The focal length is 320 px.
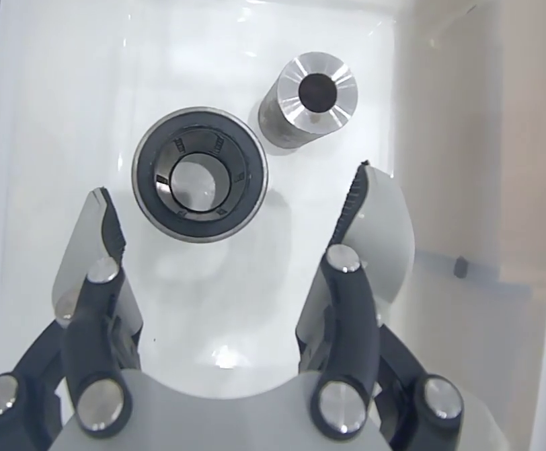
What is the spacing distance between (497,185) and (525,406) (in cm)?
8.4

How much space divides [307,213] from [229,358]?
97mm

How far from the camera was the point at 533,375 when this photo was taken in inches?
4.97

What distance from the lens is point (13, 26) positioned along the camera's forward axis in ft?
0.261

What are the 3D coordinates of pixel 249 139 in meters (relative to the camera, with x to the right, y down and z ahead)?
(-0.010, -0.032, 0.119)

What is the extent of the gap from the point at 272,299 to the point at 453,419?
13.2cm

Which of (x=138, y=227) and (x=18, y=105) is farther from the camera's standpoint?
(x=138, y=227)

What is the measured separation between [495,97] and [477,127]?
0.049 ft

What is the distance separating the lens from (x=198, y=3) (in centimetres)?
17.1

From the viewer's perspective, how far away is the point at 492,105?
0.460 feet

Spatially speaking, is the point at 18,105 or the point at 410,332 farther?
the point at 410,332

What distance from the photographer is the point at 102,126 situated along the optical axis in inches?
6.46

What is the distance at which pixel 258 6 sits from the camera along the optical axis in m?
0.179

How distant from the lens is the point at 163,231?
115 millimetres

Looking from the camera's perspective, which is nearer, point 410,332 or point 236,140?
point 236,140

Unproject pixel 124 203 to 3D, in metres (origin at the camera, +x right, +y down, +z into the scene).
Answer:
(-0.085, -0.011, 0.173)

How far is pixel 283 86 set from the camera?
0.453 feet
